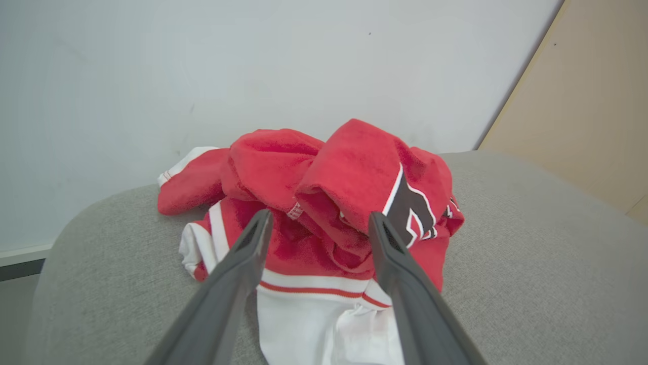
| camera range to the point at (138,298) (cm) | 16.8 |
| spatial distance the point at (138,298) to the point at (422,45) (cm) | 74.4 |
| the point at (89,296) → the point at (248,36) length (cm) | 43.8 |
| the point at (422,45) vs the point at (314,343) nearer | point at (314,343) |
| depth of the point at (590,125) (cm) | 68.0 |
